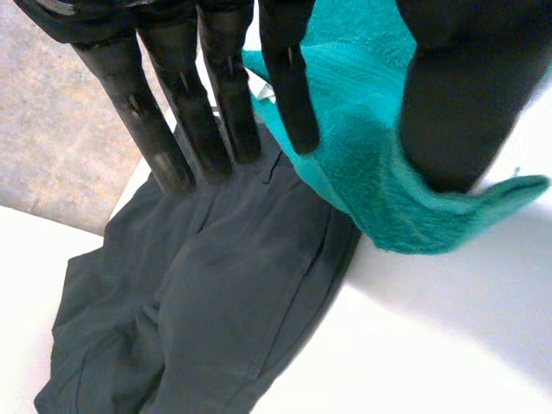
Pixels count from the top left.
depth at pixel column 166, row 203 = 0.390 metres
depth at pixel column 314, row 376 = 0.208 metres
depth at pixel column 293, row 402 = 0.211 metres
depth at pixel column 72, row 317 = 0.378 metres
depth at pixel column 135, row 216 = 0.417 metres
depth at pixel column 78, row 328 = 0.360 metres
